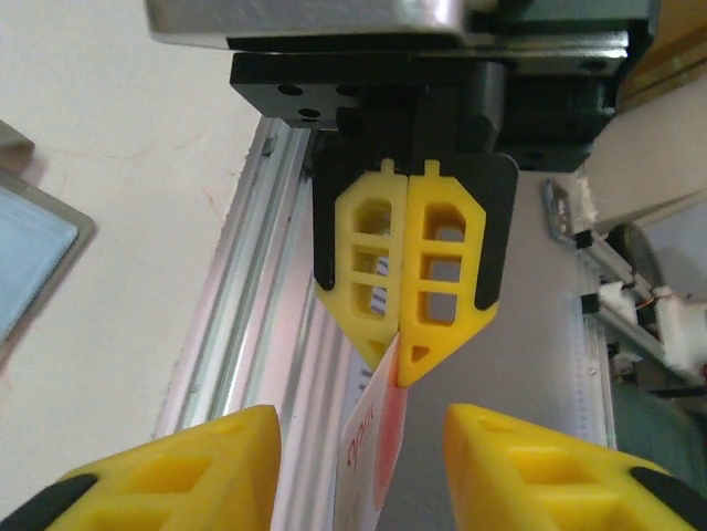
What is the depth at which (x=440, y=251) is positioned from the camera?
0.363ft

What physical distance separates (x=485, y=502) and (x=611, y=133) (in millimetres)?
2557

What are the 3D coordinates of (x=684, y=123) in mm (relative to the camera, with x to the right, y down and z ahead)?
(1505, -645, 1959)

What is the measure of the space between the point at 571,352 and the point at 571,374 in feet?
0.105

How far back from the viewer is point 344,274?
12.0 centimetres

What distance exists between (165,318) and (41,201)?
0.283ft

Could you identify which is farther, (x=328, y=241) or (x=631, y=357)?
(x=631, y=357)

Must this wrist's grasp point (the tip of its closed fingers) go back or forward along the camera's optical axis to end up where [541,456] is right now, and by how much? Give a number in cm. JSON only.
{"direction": "back", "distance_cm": 2.3}

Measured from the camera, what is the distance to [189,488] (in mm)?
70

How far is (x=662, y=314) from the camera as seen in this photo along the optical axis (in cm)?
79.7

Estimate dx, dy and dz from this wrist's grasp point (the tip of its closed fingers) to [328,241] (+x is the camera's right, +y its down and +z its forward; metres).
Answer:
(-0.009, -0.041, 0.025)

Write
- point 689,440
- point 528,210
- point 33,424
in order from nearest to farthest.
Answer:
point 33,424
point 528,210
point 689,440

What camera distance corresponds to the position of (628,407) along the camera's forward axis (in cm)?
73.8

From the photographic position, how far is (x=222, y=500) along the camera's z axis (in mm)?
60

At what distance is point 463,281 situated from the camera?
0.364 ft

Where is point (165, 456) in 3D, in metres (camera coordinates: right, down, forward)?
(-0.031, 0.032, 0.071)

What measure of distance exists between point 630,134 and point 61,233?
248.9 centimetres

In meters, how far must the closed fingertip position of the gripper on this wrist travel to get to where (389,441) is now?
0.030

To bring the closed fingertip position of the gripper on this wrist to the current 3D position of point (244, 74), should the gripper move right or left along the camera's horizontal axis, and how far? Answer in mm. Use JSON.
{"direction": "left", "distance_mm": 30}

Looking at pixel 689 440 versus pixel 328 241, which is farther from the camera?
pixel 689 440

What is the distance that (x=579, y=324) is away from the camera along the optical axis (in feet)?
2.060

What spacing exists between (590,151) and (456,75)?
61 millimetres

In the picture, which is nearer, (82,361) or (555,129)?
(555,129)

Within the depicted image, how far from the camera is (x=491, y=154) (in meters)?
0.101

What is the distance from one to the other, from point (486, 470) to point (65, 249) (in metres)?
0.234

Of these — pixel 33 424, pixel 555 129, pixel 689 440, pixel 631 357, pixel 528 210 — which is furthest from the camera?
pixel 689 440

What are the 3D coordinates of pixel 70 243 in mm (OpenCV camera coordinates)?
(-148, -11, 225)
